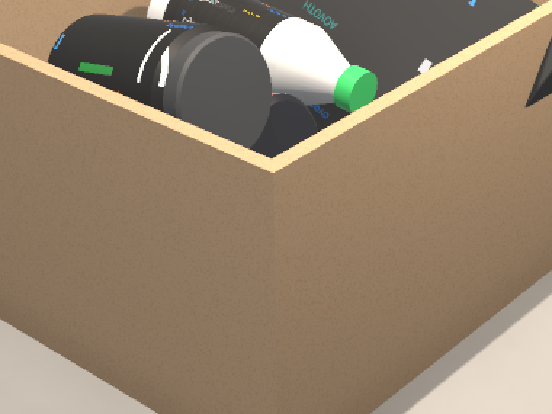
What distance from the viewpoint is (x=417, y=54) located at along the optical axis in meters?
0.964

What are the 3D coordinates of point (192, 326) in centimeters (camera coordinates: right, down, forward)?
(-5.0, 7.2, 84.8)

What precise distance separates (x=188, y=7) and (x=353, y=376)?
0.937ft

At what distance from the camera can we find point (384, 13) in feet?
3.202

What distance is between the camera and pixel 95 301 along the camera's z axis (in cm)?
91.1

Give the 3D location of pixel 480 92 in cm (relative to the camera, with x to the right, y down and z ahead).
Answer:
(12.7, -7.1, 87.7)

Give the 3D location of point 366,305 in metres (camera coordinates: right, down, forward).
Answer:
(0.055, 0.060, 0.861)

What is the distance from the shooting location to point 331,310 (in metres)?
0.832

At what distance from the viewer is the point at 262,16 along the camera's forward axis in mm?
955

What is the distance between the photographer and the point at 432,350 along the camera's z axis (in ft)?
3.110

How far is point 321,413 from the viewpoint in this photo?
86.5 cm

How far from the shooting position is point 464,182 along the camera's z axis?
901 mm

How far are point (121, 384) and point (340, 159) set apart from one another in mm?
248

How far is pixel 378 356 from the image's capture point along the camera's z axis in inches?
35.21
